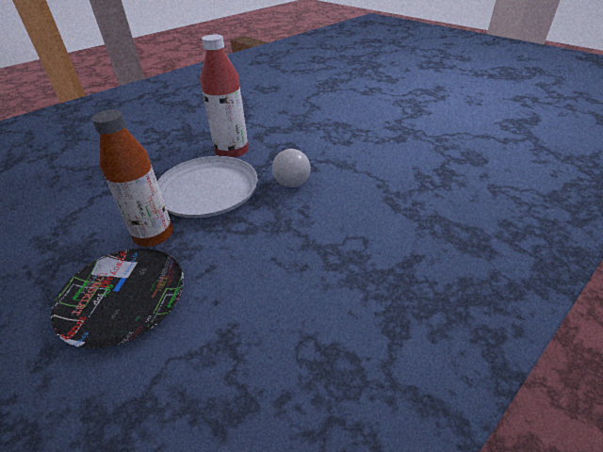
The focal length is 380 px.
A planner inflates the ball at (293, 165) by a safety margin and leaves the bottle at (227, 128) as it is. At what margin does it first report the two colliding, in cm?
10
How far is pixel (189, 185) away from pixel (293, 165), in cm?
17
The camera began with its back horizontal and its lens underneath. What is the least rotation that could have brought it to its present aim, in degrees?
49
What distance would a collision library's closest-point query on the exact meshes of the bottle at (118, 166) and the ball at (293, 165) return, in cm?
16
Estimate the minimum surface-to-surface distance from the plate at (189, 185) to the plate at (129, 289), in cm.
6
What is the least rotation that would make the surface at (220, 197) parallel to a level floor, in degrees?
0
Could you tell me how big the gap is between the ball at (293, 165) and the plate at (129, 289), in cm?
19
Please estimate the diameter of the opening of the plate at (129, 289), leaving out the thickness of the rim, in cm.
14
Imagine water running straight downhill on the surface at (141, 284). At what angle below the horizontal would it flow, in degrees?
0
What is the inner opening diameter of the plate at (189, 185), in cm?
15
